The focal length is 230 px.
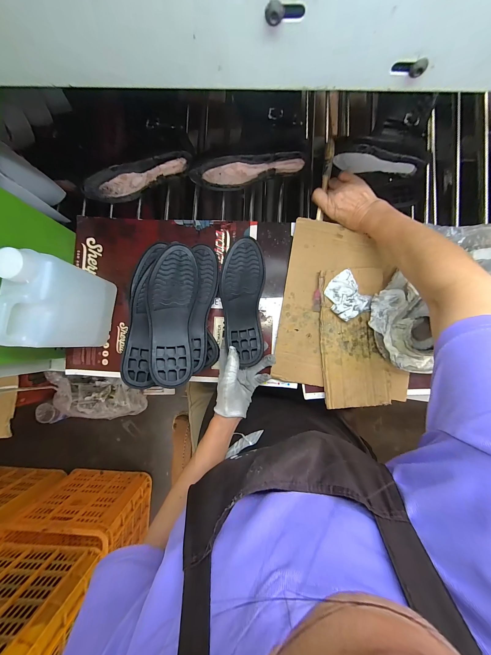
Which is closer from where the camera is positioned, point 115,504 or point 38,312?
point 38,312

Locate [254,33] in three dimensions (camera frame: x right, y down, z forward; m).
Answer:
(0.007, -0.231, 0.185)

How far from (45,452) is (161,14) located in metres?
1.720

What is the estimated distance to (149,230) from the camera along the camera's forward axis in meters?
0.481

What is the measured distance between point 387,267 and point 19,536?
1591mm

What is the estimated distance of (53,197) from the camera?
469mm

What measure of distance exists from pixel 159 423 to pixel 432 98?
156.0 cm

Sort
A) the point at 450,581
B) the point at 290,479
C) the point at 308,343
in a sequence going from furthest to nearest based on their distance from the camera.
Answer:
the point at 308,343 → the point at 290,479 → the point at 450,581

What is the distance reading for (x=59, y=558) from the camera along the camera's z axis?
0.820 m

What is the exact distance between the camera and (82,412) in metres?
1.071

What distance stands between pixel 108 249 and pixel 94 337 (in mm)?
195

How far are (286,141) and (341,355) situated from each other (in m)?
0.474

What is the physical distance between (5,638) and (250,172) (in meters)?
1.260

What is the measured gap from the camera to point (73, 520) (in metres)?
0.913

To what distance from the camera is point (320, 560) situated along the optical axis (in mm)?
166

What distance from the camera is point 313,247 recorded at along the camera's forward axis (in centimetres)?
45.8

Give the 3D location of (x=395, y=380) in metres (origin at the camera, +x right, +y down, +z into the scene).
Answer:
(0.279, 0.099, 0.437)

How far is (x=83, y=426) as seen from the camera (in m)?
1.306

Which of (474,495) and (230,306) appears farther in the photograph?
(230,306)

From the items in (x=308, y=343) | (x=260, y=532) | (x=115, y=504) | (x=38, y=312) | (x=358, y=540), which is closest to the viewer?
(x=358, y=540)

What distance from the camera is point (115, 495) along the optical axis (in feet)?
3.524

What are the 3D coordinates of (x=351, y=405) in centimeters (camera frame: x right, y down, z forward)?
(19.7, 14.4, 43.5)

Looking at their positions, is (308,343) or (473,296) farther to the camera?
(308,343)
